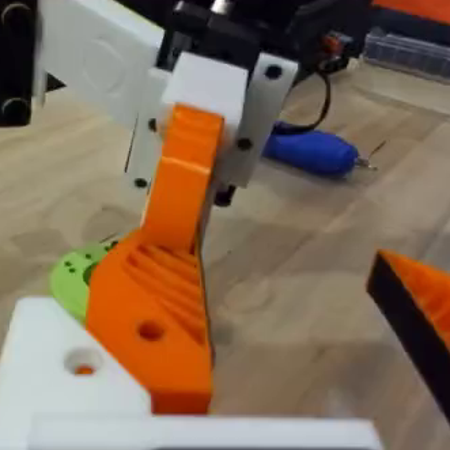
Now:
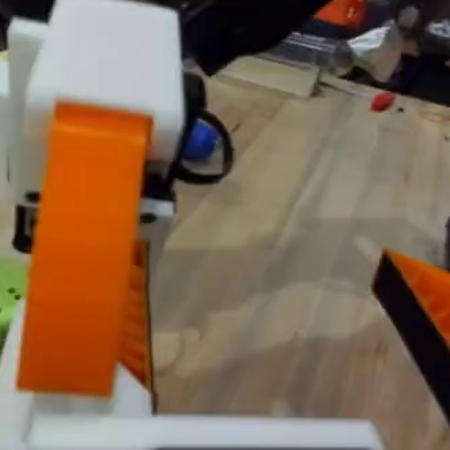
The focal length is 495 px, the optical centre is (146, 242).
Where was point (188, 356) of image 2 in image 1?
[304, 370]
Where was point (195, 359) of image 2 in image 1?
[311, 374]
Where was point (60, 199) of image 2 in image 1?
moved
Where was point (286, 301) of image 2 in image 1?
hidden
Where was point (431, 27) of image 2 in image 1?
out of view
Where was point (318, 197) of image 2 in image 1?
out of view
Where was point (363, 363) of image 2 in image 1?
out of view
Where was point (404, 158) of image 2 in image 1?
out of view
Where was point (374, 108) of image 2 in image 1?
out of view
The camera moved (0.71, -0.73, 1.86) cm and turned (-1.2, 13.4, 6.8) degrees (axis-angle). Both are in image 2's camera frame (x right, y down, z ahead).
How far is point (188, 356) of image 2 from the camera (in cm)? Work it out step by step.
Same point in image 1: (304, 370)
Lens distortion: small
Without the rotation = (304, 370) rotated by (1.2, -13.4, -6.8) degrees = (196, 341)
Parallax in y = 341 - 356 = -15 px
Pixels from centre = 341 - 242 = 99 px
Depth = (focal length × move down - pixels from centre × move ahead) / parallax = (495 × (-0.73) - 99 × 1.86) / (-15) = (-361.35 - 184.14) / (-15) = -545.49 / (-15) = 36.4 cm
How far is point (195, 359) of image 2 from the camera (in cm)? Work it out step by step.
Same point in image 1: (311, 374)
Lens distortion: small
Without the rotation = (311, 374) rotated by (1.2, -13.4, -6.8) degrees = (202, 344)
Parallax in y = 344 - 359 = -15 px
Pixels from centre = 344 - 242 = 102 px
Depth = (focal length × move down - pixels from centre × move ahead) / parallax = (495 × (-0.73) - 102 × 1.86) / (-15) = (-361.35 - 189.72) / (-15) = -551.07 / (-15) = 36.7 cm
